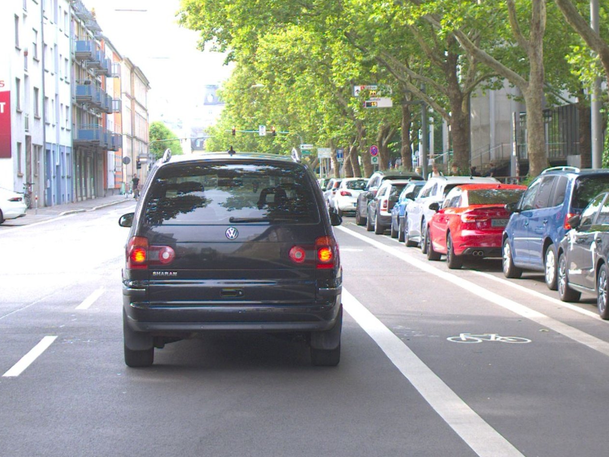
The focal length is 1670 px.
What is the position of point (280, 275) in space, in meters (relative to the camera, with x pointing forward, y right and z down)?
(12.32, -0.18, 0.34)

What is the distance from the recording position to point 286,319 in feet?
40.2

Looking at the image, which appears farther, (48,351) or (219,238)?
(48,351)

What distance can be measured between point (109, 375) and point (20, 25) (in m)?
61.5

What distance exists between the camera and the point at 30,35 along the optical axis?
73275mm

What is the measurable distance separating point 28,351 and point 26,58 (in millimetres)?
59488

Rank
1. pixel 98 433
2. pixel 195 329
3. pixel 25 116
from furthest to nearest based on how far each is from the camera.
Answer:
pixel 25 116 → pixel 195 329 → pixel 98 433

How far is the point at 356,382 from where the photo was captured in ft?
41.6

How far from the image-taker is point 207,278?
12316 millimetres

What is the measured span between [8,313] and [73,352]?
400 cm

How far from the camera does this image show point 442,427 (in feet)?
35.2

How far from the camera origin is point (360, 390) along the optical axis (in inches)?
484

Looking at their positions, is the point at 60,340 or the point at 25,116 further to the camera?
the point at 25,116

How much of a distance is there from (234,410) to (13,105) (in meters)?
63.1

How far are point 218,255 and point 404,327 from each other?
5.18 meters

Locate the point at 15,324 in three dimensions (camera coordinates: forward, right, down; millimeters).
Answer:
(17143, -2993, 987)

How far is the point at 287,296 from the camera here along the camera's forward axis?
1231 centimetres

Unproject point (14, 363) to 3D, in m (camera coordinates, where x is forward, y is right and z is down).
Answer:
(13.82, -2.41, 1.12)

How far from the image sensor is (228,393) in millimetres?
12049

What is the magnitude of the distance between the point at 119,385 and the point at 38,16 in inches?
2710

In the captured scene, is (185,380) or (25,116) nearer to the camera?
(185,380)

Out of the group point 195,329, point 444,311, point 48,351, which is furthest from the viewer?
point 444,311

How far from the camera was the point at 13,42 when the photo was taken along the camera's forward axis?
239 feet
